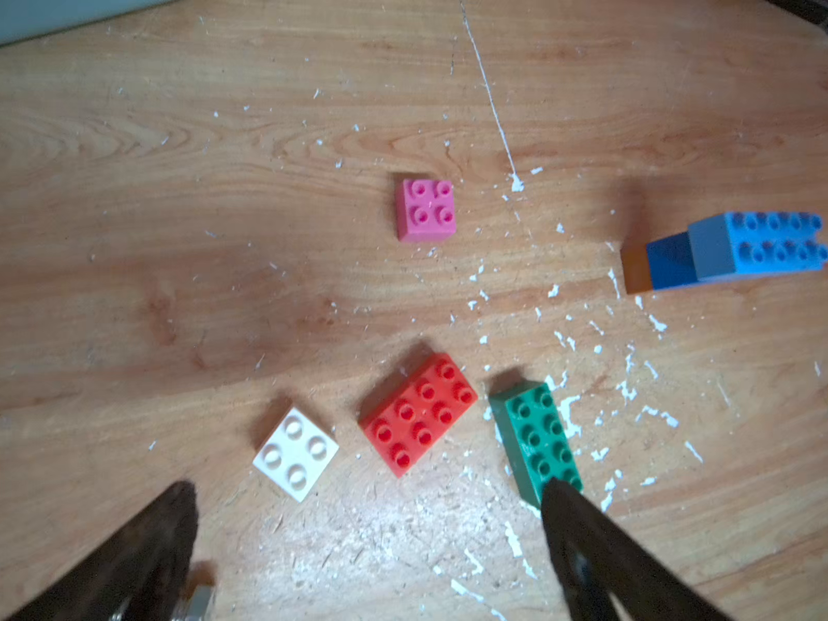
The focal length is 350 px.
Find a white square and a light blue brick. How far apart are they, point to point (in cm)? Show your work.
White square: pixel (295, 456), depth ~ 17.8 cm
Light blue brick: pixel (743, 244), depth ~ 18.5 cm
Offset across the image ~ 25.9 cm
Depth offset = 18.5 - 17.8 = 0.7 cm
Distance = sqrt(offset across the image**2 + depth offset**2) = sqrt(25.9**2 + 0.7**2) = 25.9 cm
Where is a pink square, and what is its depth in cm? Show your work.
Position in the image: (426, 203)
Opposite edges: (396, 212), (454, 207)
Span in the image = sqrt((454 - 396)**2 + (212 - 207)**2) = 58 px
Actual span ~ 3.5 cm
Distance from the camera = focal length * actual span / span in the image = 350 * 3.5 / 58 = 21.1 cm
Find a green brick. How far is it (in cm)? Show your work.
Position in the image: (526, 415)
Opposite edges: (506, 454), (564, 434)
Span in the image = sqrt((564 - 506)**2 + (454 - 434)**2) = 61 px
Actual span ~ 3.5 cm
Distance from the camera = focal length * actual span / span in the image = 350 * 3.5 / 61 = 20.1 cm
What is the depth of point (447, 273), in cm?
23.1
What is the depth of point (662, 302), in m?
0.265
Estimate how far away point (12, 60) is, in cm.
19.1
